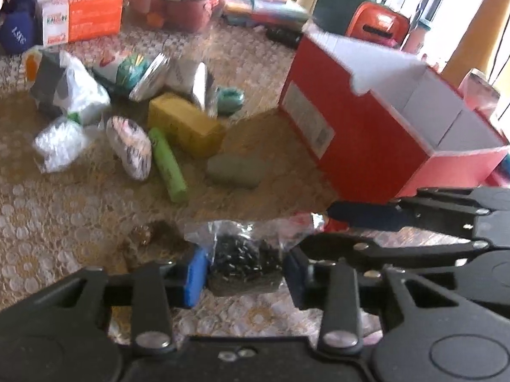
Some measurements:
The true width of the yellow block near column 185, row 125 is 1.6 inches.
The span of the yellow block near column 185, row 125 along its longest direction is 3.2 inches.
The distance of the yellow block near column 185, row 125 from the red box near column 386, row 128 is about 7.2 inches.
